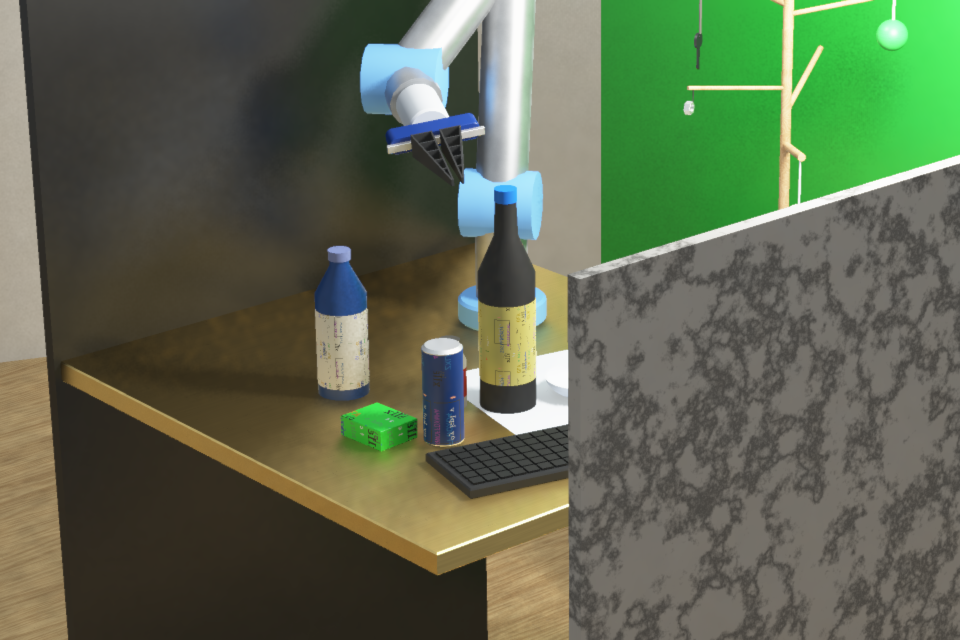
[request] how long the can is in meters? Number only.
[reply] 0.14
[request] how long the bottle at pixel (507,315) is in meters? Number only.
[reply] 0.31
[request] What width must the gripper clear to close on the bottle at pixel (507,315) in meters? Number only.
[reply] 0.07
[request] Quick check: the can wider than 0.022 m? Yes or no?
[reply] Yes.
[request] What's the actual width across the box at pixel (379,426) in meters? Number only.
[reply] 0.09
